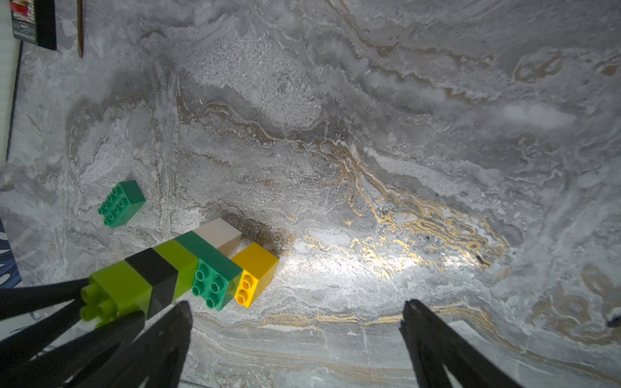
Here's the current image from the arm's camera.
(1) From the camera's view, which side of the yellow brick located at 257,262 should you push, right or left, to slide it toward the black lego brick located at 154,268?
Solution: right
(2) If the yellow brick located at 257,262 is tapped gently on its right side as the camera sees it, so it shifts a bit, are the black lego brick located at 154,268 and the yellow brick located at 257,262 further apart or closer together afterwards?
Solution: closer together
